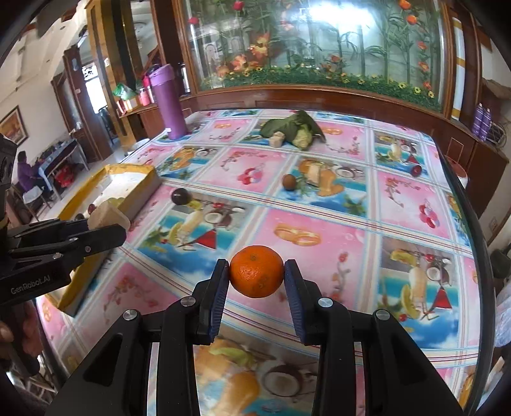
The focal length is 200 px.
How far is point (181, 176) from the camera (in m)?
0.339
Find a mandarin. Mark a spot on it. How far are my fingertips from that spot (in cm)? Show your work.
Where the fingertips would meet: pixel (255, 267), depth ≈ 12.9 cm
Mandarin: pixel (256, 271), depth ≈ 10.8 cm
Forward = object depth - fingertip depth = 10.8 - 12.9 = -2.1 cm
Right of the fingertips ≈ 0.0 cm
Down from the fingertips ≈ -0.4 cm
Total distance = √(forward² + right² + down²) = √((-2.1)² + 0.0² + (-0.4)²) = 2.1 cm
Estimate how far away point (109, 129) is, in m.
3.170
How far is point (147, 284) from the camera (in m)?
0.192
